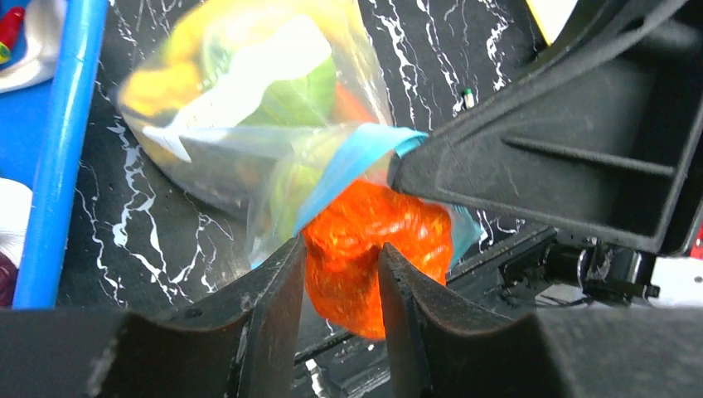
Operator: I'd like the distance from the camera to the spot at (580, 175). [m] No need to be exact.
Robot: 0.11 m
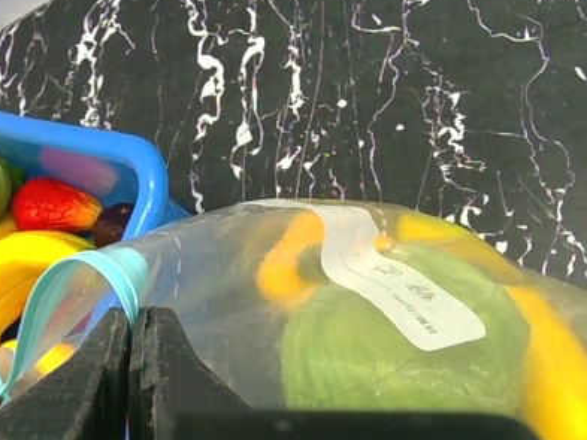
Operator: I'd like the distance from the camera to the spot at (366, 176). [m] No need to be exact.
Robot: 0.44 m
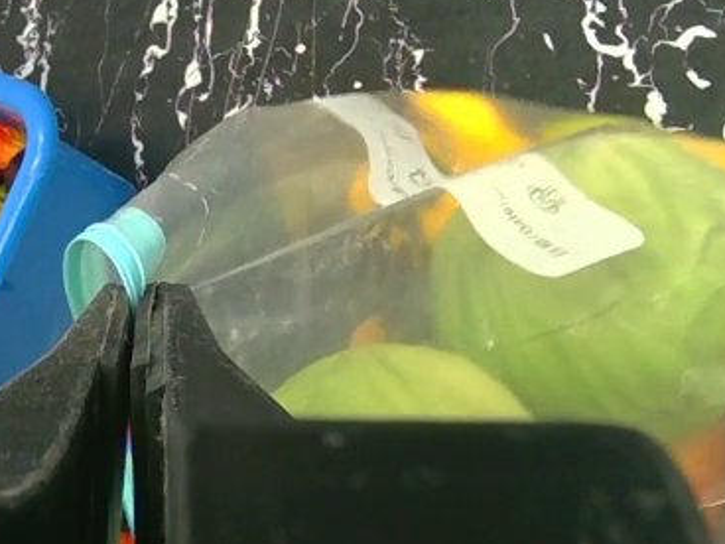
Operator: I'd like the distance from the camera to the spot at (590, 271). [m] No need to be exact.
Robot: 0.21 m
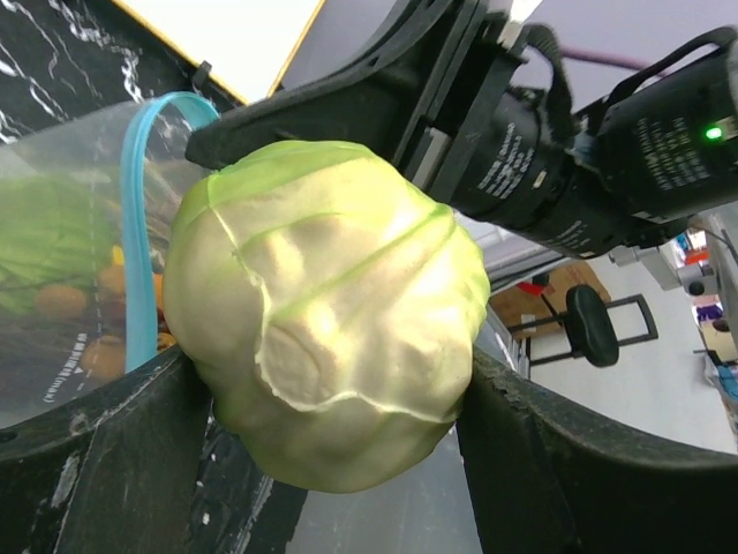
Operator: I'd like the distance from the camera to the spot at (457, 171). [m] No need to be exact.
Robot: 0.20 m
